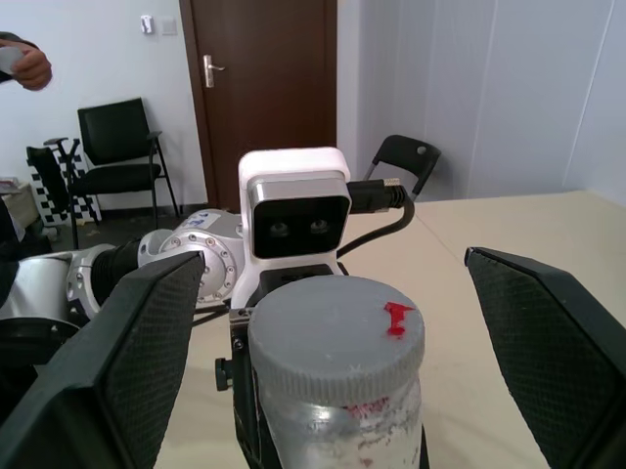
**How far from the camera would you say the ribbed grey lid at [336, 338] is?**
8.6 cm

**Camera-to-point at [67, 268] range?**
28.1 cm

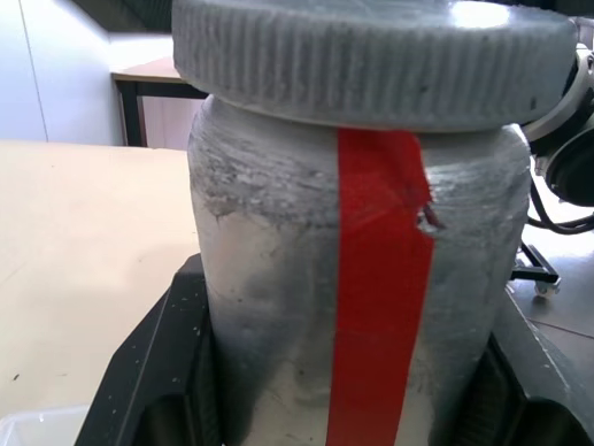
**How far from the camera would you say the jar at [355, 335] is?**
5.7 cm

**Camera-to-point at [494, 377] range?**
6.1 cm

